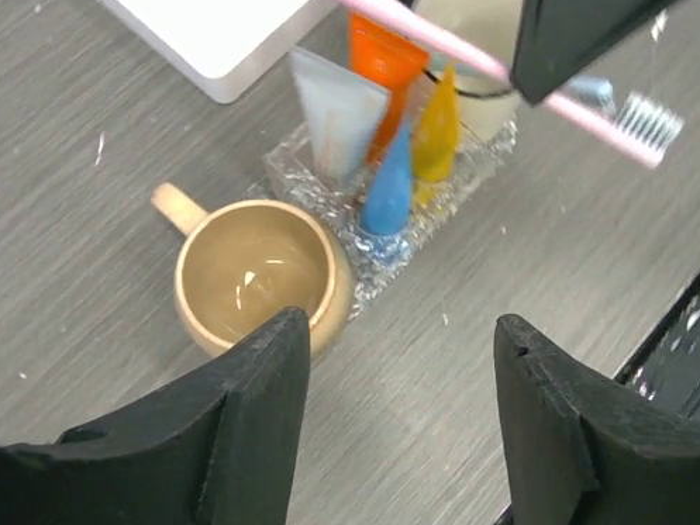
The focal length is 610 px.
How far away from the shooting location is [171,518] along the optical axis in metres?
0.064

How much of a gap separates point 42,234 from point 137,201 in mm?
65

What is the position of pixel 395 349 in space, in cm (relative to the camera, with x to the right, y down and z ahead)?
(3.2, 6.0, 41.9)

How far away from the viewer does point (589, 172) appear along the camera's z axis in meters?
0.449

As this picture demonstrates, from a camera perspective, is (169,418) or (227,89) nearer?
(169,418)

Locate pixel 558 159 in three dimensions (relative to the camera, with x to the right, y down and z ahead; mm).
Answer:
(160, -79, 451)

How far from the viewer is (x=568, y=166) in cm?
45.0

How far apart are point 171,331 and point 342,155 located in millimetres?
178

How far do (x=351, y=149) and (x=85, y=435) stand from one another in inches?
10.28

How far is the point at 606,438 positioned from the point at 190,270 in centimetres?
30.3

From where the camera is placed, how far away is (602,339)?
0.422m

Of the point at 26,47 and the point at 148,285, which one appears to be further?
the point at 26,47

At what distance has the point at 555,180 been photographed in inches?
17.59

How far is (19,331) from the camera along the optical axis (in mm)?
419

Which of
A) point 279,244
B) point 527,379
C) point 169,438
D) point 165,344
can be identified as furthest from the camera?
point 165,344

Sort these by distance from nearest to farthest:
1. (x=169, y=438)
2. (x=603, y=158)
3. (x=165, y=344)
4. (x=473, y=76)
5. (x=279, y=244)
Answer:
(x=169, y=438), (x=473, y=76), (x=279, y=244), (x=165, y=344), (x=603, y=158)

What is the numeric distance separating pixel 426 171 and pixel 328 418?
6.99 inches

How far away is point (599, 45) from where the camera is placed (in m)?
0.172

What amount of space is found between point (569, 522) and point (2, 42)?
0.516 metres

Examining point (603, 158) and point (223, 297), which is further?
point (603, 158)

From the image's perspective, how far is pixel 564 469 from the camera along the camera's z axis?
0.077 meters

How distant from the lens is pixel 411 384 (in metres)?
0.414

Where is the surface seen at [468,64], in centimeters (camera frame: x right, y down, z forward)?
(3.8, -6.4, 19.2)
